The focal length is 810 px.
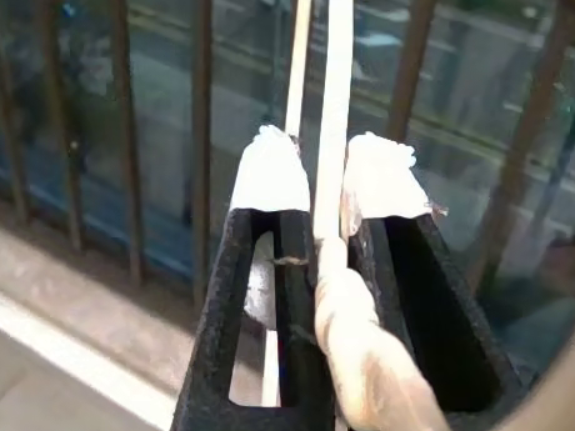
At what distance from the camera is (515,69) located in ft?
2.463

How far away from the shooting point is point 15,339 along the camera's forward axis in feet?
4.869

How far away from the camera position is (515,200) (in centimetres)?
83.3

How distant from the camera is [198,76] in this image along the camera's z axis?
97.3cm

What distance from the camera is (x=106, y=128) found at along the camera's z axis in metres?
1.166

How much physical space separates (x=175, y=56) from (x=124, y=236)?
16.14 inches

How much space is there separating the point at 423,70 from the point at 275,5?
0.578 ft

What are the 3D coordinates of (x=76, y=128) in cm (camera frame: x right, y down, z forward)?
(-32.0, -13.4, 120.8)

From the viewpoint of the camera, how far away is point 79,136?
1218 mm

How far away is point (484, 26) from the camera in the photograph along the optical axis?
2.430 ft

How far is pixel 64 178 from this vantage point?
4.132 feet

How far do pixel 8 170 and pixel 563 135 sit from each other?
96.8 cm

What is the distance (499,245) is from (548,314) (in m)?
0.111

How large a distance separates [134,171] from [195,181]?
0.130 m

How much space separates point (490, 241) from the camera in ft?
2.893

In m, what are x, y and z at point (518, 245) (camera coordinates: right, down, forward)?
(0.248, 0.031, 0.882)

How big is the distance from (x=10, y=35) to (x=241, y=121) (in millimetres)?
403

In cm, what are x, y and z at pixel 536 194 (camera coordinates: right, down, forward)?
(25.2, -2.3, 82.7)
